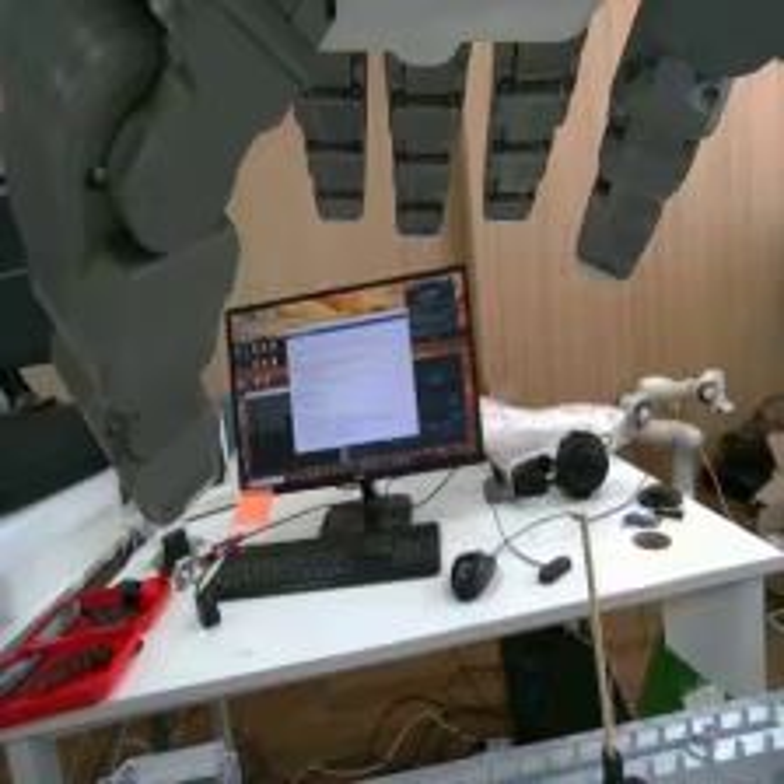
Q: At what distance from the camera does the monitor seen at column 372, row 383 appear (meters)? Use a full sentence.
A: In camera coordinates, the monitor seen at column 372, row 383 has a depth of 1.03 m.
